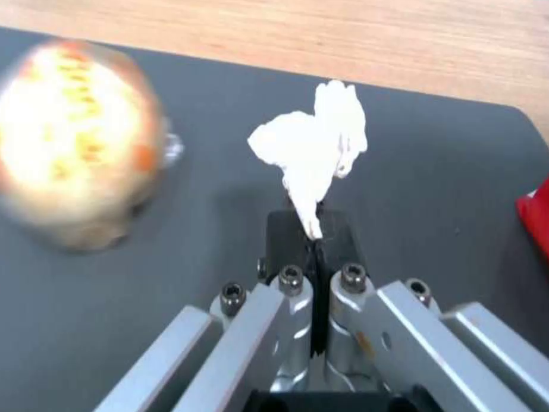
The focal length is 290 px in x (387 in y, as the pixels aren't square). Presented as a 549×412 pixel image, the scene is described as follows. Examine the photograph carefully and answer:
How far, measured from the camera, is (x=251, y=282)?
0.493 ft

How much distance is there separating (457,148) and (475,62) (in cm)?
13.8

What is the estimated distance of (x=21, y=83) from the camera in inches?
4.83

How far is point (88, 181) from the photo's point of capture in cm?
12.8

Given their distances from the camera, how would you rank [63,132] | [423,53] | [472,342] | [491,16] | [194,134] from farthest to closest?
[491,16] → [423,53] → [194,134] → [63,132] → [472,342]

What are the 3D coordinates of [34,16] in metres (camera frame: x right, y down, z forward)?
(-0.214, -0.127, 0.258)

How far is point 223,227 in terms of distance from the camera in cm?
16.4

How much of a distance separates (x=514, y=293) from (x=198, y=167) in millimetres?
198

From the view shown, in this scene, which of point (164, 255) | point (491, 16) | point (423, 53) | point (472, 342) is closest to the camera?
point (472, 342)

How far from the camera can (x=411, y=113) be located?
0.24 metres

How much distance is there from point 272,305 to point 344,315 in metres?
0.03

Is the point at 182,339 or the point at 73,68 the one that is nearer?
the point at 182,339

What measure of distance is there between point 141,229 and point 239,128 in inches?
3.40

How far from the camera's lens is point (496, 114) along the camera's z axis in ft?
0.86

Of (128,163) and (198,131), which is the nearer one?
(128,163)

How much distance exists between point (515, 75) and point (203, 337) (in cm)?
38.9

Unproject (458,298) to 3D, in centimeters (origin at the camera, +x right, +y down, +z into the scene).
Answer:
(10.3, 3.9, 16.1)

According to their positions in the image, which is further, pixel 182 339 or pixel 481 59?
pixel 481 59

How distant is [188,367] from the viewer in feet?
0.23

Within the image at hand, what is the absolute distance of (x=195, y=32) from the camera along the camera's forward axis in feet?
0.89

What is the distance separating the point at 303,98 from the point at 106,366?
7.32 inches

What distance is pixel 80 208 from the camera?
12.9cm

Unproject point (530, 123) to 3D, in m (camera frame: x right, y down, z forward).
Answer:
(0.236, -0.057, 0.263)
